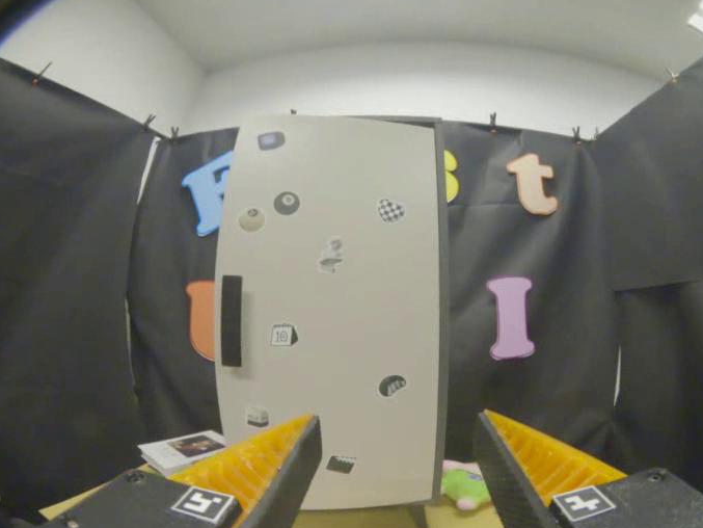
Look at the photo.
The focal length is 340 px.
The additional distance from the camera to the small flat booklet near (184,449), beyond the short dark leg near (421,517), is 18 cm.
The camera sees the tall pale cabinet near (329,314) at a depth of 44 cm.
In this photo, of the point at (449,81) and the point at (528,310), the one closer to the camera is the point at (528,310).
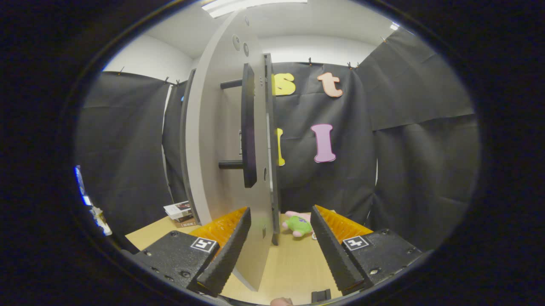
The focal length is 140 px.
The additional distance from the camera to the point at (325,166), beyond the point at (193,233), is 87 cm.
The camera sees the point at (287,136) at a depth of 96 cm.
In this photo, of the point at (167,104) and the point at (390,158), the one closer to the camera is the point at (390,158).
